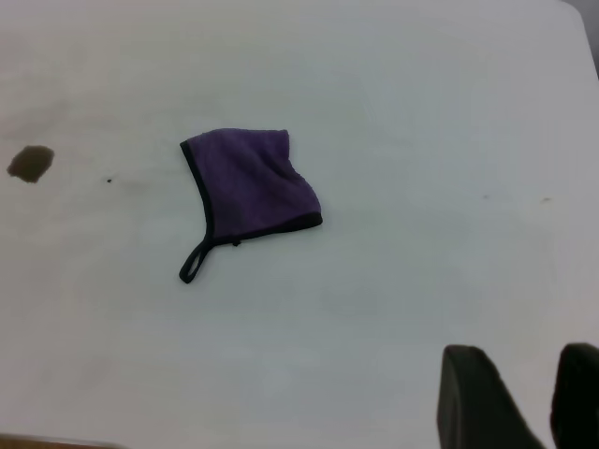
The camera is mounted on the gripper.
Give me the depth of the surface at (241, 226). Answer in cm. Reply in plain English. Approximately 53.5 cm.
What depth would a depth sensor at the camera report for the rag (cm)? Reply in plain English. I'd say 56.2 cm.
